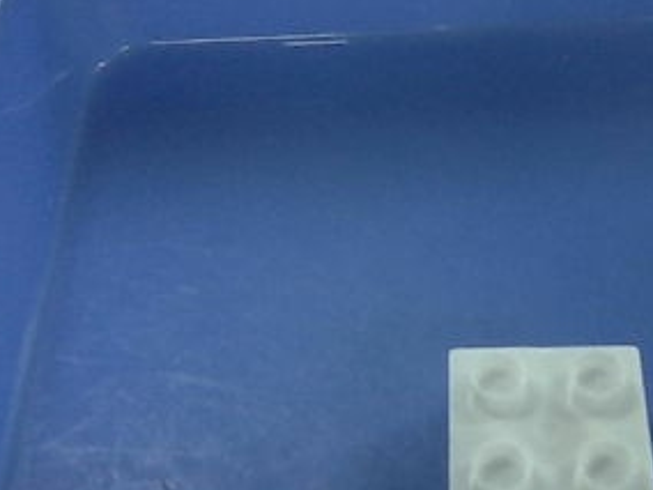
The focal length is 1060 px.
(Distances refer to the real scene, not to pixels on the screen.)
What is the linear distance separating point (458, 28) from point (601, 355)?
112mm

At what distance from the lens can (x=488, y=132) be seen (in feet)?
0.780

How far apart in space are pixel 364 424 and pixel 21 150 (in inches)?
3.73

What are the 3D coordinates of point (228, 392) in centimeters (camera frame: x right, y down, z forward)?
(-1.8, 2.7, 20.2)

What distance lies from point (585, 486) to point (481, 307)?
0.185 feet

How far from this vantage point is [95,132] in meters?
0.250

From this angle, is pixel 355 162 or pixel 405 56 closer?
pixel 355 162

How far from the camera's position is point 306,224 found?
0.226 metres

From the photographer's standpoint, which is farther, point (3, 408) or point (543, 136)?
point (543, 136)

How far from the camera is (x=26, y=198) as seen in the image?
0.755ft

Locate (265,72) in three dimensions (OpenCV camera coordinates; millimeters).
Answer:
(-14, -41, 257)

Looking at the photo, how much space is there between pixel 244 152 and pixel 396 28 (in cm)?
5.1

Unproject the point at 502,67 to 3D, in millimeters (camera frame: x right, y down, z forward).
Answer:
(42, -42, 250)

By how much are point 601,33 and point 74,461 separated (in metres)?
0.154

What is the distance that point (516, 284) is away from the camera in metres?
0.210

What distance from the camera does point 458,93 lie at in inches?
9.70

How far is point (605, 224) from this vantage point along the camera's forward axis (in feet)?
0.712

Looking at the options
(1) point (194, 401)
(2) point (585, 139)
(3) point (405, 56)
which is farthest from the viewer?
(3) point (405, 56)

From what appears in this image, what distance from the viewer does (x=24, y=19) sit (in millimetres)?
241

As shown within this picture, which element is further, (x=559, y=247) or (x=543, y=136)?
(x=543, y=136)

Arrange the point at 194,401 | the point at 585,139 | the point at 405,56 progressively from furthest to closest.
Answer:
the point at 405,56 > the point at 585,139 > the point at 194,401

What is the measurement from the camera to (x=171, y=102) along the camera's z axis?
9.99 inches

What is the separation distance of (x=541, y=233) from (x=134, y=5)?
4.39 inches
